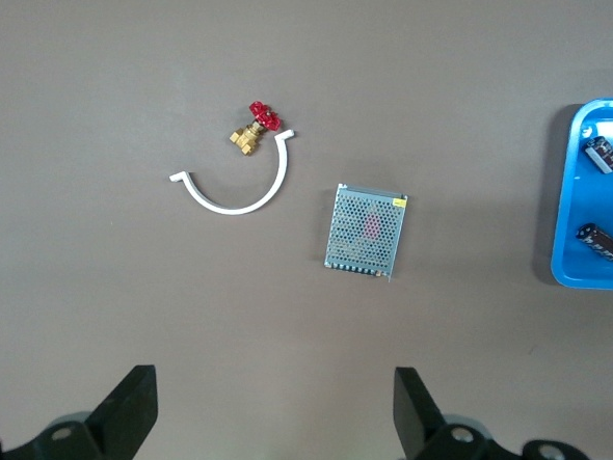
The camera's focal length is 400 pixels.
Along the camera's viewing axis, the surface at (316, 304) is 0.646 m out.
Along the camera's viewing axis, the surface at (462, 209) is 0.606 m out.
Along the camera's viewing axis, the surface at (422, 22) is 0.567 m out.
Along the camera's viewing axis, the surface at (305, 335) is 0.656 m out.
Along the camera's viewing axis, the surface at (222, 186) is 0.626 m out.
Along the camera's viewing axis, the surface at (553, 9) is 0.554 m out.
The depth of the surface at (363, 240) is 0.589 m.
